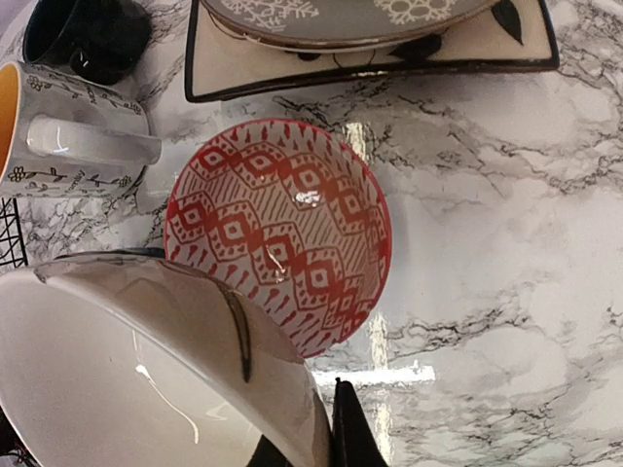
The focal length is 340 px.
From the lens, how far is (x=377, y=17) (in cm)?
13.1

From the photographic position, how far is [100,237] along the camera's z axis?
264mm

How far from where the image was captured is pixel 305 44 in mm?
137

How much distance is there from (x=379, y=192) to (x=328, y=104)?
0.088 m

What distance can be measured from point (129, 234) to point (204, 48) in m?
0.159

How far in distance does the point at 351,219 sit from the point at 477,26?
4.85 inches

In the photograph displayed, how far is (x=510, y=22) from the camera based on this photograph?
0.411 feet

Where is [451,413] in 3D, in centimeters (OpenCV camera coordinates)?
(9.7, 11.9, 18.3)

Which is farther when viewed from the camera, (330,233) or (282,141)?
(330,233)

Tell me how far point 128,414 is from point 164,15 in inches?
11.60

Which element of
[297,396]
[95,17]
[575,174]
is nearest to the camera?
[297,396]

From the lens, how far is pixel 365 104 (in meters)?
0.190

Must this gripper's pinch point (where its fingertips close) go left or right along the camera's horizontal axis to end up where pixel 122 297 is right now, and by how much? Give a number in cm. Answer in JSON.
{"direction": "left", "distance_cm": 3.5}

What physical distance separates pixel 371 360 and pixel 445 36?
18.9cm

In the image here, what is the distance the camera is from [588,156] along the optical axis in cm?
15.0

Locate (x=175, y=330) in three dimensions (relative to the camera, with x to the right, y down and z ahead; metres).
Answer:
(-0.023, 0.018, 0.056)

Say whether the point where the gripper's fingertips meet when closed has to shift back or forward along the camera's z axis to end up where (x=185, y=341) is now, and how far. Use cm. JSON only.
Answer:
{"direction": "back", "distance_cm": 3.9}

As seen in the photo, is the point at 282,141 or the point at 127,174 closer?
the point at 282,141

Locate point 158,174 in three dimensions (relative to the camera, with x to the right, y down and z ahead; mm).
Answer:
(-111, -43, 239)

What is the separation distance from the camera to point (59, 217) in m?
0.286

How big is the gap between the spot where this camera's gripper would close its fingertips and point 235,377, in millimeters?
46

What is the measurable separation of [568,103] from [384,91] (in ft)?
0.392

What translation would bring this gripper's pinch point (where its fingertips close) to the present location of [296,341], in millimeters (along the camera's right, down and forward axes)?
(-5, 4, 68)

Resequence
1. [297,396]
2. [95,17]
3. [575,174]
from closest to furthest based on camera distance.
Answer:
[297,396], [575,174], [95,17]

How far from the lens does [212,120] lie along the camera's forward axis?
0.221 m

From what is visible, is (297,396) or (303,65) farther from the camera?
(303,65)

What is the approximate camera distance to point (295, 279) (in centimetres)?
19.6
